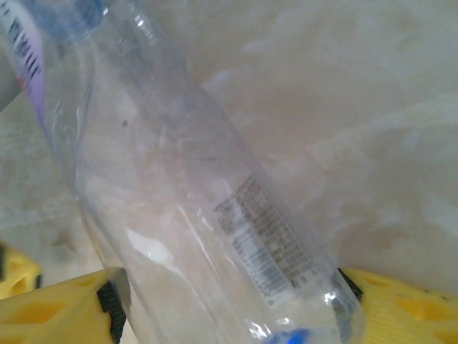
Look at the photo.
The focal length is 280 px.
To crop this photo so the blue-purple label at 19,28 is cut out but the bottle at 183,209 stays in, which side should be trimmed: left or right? left
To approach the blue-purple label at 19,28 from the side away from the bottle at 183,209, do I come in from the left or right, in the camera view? left
